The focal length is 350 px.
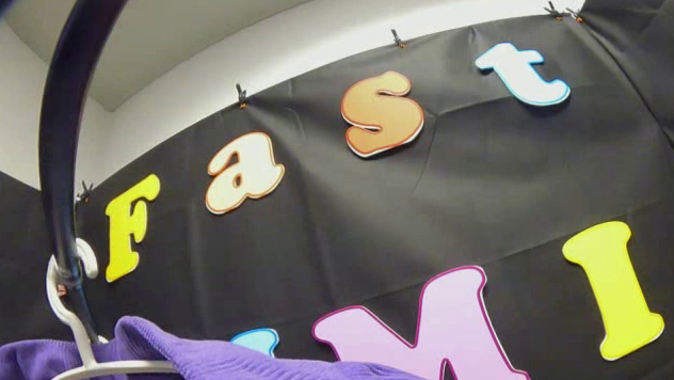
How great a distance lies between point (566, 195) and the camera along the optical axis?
529mm

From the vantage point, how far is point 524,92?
69.9 cm

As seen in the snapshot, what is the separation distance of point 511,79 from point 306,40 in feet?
3.714

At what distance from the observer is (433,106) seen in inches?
29.72

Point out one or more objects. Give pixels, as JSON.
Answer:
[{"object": "black rail", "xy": [71, 128]}, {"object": "white hanger", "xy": [98, 369]}]

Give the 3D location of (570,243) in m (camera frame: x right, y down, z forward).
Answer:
(0.389, 0.097, 0.473)

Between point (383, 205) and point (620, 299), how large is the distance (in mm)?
479

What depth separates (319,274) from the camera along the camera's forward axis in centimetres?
63.0

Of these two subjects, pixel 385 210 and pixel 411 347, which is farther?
pixel 385 210

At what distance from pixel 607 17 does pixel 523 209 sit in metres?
0.816

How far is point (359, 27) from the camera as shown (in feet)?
4.830

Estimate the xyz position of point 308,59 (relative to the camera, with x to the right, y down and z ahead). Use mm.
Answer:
(-158, -653, 1428)

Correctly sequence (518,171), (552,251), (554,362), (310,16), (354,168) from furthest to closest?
(310,16) > (354,168) > (518,171) > (552,251) > (554,362)

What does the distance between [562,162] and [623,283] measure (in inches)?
11.90

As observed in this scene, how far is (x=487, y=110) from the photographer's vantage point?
0.702m

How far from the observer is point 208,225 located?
79.5cm

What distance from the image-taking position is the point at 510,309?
46.0 centimetres

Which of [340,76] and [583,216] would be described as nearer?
[583,216]
